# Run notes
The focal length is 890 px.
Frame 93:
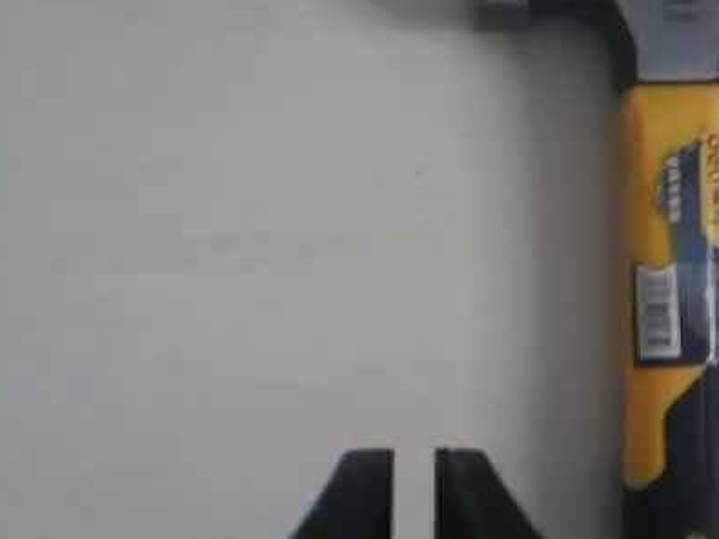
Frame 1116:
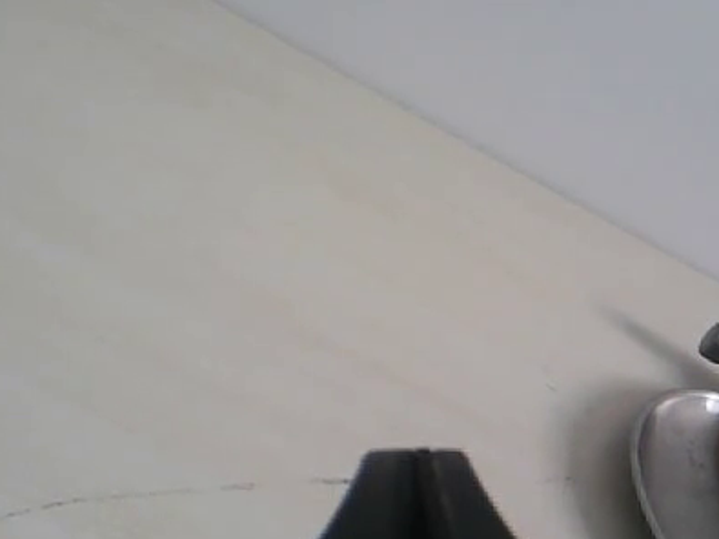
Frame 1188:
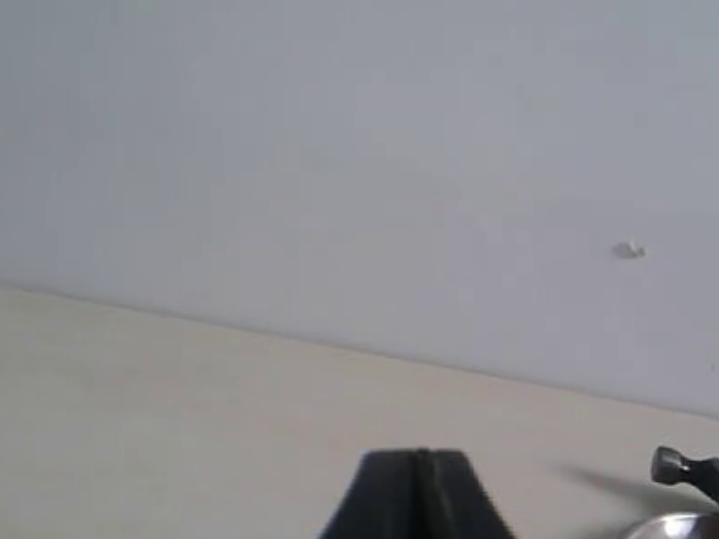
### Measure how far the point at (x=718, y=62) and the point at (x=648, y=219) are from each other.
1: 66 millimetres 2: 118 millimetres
2

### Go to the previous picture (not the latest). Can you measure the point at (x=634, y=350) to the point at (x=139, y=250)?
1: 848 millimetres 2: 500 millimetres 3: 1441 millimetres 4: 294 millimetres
4

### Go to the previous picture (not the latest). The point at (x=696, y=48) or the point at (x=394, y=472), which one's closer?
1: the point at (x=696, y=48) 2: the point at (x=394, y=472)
2

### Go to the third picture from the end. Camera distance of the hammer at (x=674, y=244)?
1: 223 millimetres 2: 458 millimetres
1

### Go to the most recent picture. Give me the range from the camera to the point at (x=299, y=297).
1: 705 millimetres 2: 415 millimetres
1

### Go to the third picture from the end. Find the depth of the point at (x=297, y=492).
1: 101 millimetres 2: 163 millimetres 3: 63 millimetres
1

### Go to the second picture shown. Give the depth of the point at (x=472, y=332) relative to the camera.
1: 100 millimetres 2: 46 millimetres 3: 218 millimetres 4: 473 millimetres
4

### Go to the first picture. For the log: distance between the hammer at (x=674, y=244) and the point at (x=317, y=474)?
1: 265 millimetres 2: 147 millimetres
2

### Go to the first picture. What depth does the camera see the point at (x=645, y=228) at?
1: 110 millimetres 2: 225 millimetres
2

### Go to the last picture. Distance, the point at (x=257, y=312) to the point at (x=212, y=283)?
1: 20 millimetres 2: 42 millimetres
2

